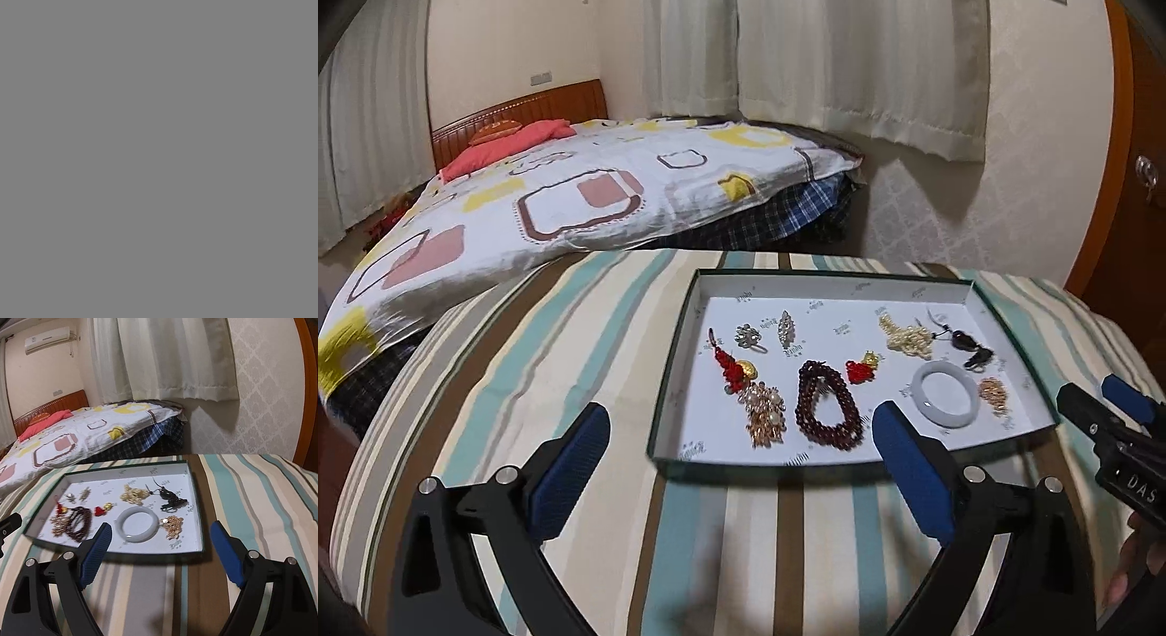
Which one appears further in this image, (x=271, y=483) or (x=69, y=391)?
(x=69, y=391)

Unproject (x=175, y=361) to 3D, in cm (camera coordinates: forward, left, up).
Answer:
(68.1, -9.1, 67.9)

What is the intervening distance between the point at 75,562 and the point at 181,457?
16.14 inches

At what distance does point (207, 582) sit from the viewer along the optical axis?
145 mm

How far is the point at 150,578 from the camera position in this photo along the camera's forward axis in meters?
0.16

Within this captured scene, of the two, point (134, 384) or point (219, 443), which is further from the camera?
point (134, 384)

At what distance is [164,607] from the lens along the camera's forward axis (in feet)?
0.42

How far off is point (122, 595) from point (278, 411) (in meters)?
0.82

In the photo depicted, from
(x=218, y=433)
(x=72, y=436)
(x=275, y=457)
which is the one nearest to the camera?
(x=275, y=457)

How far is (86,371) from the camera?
1.82 meters

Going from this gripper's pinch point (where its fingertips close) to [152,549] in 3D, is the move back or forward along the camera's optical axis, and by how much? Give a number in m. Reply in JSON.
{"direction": "forward", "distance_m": 0.070}

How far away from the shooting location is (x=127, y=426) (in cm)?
75.7

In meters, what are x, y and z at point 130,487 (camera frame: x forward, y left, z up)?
(0.320, 0.062, -0.023)

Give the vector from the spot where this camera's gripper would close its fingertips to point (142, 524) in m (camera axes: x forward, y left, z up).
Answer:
(0.110, 0.028, -0.035)

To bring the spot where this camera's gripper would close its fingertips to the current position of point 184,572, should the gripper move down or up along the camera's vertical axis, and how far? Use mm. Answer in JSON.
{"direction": "down", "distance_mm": 78}

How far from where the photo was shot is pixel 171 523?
227mm

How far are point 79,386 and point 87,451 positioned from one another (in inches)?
94.63

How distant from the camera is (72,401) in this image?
2.07 m

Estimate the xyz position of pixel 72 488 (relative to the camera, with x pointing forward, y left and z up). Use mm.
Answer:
(355, 233, -27)

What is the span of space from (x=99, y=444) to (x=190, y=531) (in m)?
0.63

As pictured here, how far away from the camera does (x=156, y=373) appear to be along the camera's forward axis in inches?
29.49

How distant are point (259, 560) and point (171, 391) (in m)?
0.92

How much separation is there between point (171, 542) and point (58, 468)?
0.56 metres

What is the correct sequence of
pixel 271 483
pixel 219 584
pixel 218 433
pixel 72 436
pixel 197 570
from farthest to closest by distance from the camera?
1. pixel 218 433
2. pixel 72 436
3. pixel 271 483
4. pixel 197 570
5. pixel 219 584

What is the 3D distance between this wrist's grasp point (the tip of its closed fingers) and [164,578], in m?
0.09

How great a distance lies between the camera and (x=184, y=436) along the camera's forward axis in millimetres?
1047

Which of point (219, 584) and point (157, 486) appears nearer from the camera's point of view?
point (219, 584)
